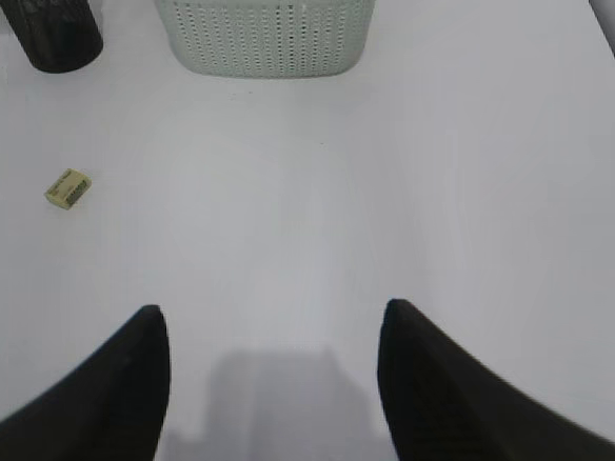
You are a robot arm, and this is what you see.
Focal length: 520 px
### Fingertips to the yellow eraser located at <73, 183>, what's the distance?
35 centimetres.

### need to line up on the basket located at <220, 37>, how much each way
Left: 4 centimetres, up: 4 centimetres.

### How far forward of the tool tip is the basket located at <220, 37>, along the tool axis?
39 centimetres.

